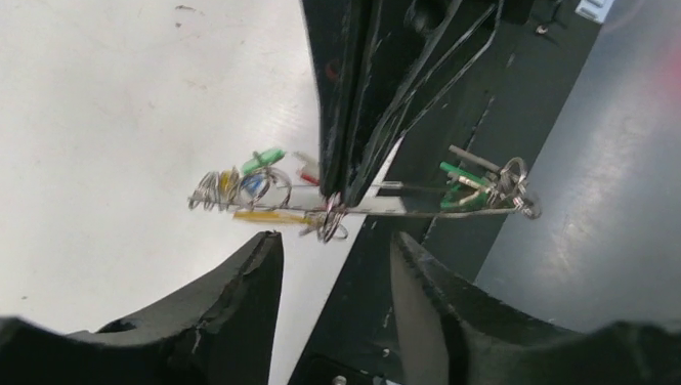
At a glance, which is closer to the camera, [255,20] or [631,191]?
[255,20]

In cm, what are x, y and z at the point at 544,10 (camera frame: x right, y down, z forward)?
(18.5, -16.5, 39.9)

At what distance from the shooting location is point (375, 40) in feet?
0.32

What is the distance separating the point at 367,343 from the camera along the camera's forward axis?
43.7 centimetres

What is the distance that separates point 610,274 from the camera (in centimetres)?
44.0

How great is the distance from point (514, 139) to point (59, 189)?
1.385 ft

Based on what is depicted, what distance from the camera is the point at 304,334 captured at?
433 mm

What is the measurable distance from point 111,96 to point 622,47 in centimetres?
47.0

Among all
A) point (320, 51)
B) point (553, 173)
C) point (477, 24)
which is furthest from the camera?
point (553, 173)

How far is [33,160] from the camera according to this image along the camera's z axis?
0.40m

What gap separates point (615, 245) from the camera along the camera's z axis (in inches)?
17.17

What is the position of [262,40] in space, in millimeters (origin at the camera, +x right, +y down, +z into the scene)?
(-69, -135, 391)

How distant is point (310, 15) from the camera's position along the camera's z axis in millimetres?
100

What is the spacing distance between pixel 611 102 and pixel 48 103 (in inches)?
20.35

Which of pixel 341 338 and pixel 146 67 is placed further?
pixel 341 338

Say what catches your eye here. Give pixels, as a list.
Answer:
- keyring (432, 211)

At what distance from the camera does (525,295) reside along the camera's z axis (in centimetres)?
43.9

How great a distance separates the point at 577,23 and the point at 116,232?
1.533ft
